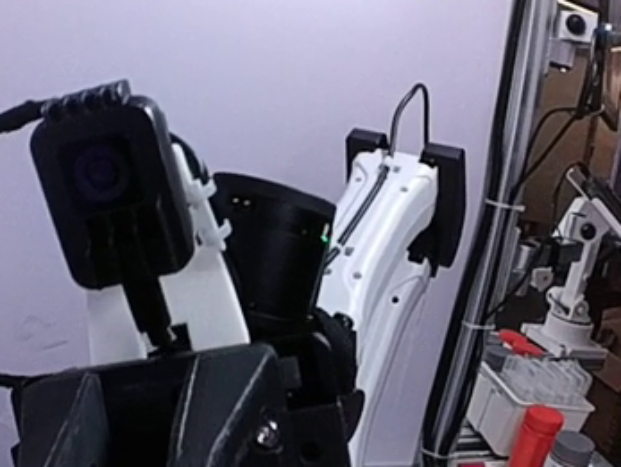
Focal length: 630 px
Which is the more distant of the spot at pixel [408, 432] and the spot at pixel [169, 192]? The spot at pixel [408, 432].
Which is the more distant of the spot at pixel [523, 437] and the spot at pixel [95, 6]? The spot at pixel [523, 437].
Which is the more distant of the spot at pixel [249, 147] and the spot at pixel [519, 362]? The spot at pixel [519, 362].
I'd like the distance from the camera to the spot at pixel [455, 324]. ~743 millimetres.
